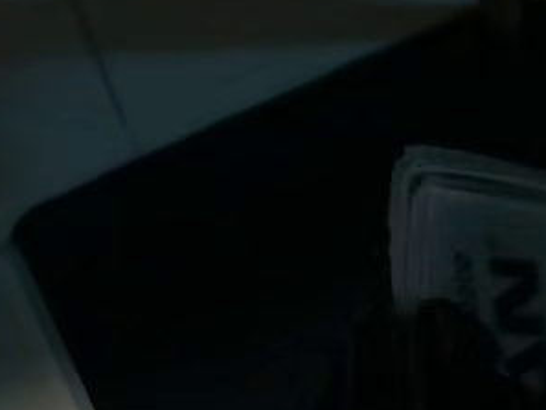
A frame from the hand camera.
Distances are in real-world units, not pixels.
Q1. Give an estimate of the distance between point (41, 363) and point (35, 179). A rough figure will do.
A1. I'd say 6 inches.

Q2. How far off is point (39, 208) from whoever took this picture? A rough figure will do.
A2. Somewhere near 27 inches.

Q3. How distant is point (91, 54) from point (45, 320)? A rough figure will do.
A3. It comes to 9 inches.

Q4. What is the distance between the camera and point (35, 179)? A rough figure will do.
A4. It's roughly 27 inches from the lens.

